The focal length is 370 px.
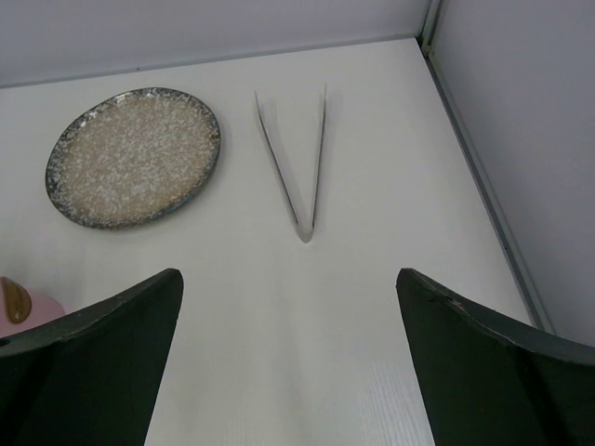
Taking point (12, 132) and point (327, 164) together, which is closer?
point (327, 164)

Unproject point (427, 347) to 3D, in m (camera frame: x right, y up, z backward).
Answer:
(0.042, -0.039, -0.118)

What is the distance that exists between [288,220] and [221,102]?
26.6 centimetres

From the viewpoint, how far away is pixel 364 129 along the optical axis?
1.910ft

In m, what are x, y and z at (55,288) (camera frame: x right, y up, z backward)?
(-0.326, -0.084, -0.485)

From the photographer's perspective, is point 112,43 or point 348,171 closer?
point 348,171

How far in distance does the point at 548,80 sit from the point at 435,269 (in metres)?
0.256

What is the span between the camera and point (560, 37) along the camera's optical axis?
39.0 centimetres

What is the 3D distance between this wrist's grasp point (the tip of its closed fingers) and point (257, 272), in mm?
335

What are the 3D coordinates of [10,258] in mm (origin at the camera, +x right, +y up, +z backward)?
(-407, -46, -510)

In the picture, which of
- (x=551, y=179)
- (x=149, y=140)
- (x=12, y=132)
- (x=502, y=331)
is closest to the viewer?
(x=502, y=331)

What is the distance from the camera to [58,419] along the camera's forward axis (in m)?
0.072

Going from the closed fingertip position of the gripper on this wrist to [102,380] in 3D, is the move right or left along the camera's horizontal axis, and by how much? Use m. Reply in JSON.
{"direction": "left", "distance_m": 0.044}

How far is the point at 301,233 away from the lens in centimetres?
50.0

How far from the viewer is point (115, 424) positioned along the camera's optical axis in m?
0.095

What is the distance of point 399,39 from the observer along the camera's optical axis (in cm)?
69.3

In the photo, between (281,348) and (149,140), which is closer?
(281,348)

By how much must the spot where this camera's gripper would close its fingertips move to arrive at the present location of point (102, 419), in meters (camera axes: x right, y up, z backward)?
(-0.044, -0.027, 0.061)

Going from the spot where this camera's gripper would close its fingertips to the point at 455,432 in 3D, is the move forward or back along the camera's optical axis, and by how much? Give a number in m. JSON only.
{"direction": "back", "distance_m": 0.052}

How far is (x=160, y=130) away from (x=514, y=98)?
528 millimetres

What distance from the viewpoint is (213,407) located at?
15.98 inches

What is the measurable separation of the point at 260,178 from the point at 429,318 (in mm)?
454

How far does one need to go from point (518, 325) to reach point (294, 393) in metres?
0.362

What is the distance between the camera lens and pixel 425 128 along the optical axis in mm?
578

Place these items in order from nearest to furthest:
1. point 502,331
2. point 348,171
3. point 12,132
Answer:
1. point 502,331
2. point 348,171
3. point 12,132

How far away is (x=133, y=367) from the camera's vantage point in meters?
0.105

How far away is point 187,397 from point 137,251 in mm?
208
